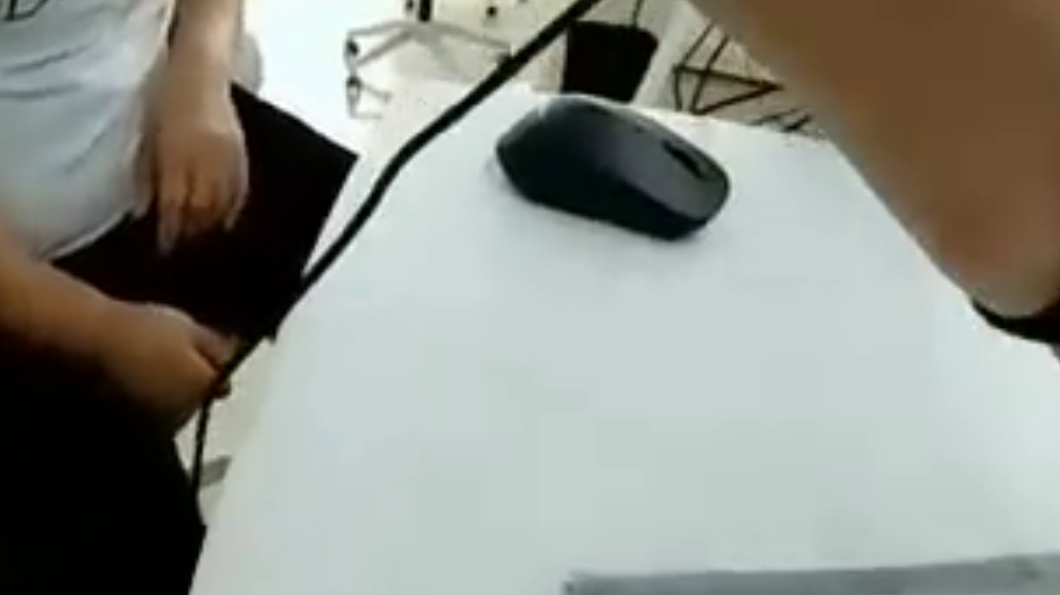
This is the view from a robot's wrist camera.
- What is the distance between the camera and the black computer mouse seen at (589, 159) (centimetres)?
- roughly 28.8 cm
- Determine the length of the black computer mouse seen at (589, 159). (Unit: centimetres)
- roughly 9.8 cm
